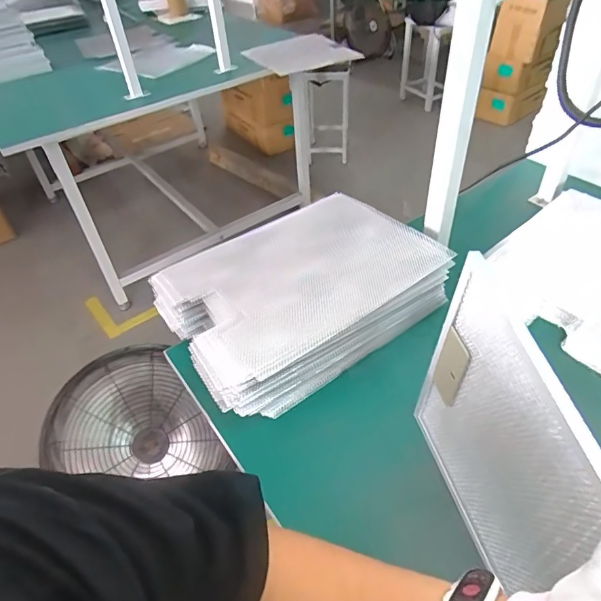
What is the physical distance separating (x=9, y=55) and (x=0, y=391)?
122.2 centimetres

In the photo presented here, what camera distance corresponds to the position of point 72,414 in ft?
3.357

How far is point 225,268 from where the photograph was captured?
67.5 centimetres

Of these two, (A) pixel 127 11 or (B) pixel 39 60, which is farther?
(A) pixel 127 11

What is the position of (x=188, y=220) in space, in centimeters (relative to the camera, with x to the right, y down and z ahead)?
(-61.2, -44.1, 252.7)

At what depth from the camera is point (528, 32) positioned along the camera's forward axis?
2208 mm

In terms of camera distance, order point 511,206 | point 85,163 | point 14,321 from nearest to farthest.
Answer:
point 511,206 → point 14,321 → point 85,163

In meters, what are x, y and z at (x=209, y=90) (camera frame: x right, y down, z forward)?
(-0.293, -0.679, 1.490)

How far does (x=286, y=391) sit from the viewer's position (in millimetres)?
569

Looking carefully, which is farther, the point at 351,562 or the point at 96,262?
the point at 96,262

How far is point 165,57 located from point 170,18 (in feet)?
1.589

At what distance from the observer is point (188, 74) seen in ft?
5.120

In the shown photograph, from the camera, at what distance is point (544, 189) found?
877 millimetres

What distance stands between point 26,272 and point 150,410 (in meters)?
1.243

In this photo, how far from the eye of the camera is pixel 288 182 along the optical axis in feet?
7.451

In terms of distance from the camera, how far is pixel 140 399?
1.084 meters

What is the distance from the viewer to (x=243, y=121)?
2424 millimetres

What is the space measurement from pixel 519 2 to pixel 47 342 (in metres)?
2.540

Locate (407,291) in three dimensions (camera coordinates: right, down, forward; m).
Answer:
(0.138, -0.012, 0.594)

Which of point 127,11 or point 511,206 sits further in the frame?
point 127,11

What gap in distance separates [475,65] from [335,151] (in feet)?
6.250

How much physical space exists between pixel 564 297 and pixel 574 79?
0.383 metres

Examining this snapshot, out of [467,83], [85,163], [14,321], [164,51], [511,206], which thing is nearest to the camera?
[467,83]
